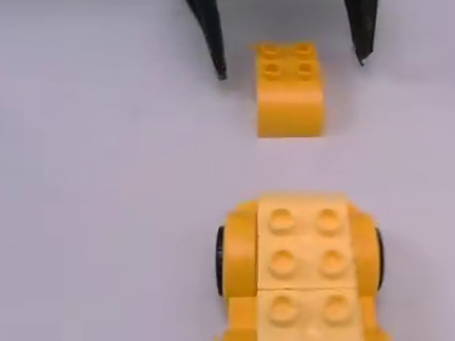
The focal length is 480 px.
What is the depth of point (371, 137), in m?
0.241
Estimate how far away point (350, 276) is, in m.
0.155
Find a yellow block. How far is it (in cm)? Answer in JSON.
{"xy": [289, 86], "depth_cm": 22.7}
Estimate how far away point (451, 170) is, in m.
0.232
